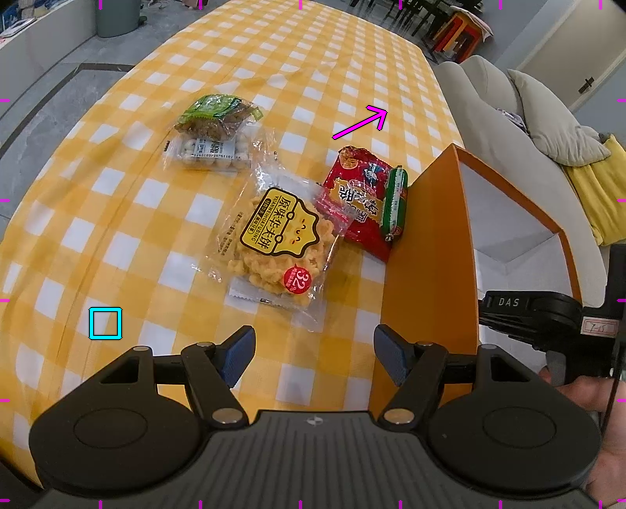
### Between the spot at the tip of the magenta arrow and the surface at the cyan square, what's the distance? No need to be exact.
47 cm.

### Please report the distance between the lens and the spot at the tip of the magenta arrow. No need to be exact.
42 cm.

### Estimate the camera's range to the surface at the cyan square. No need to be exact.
18 cm.

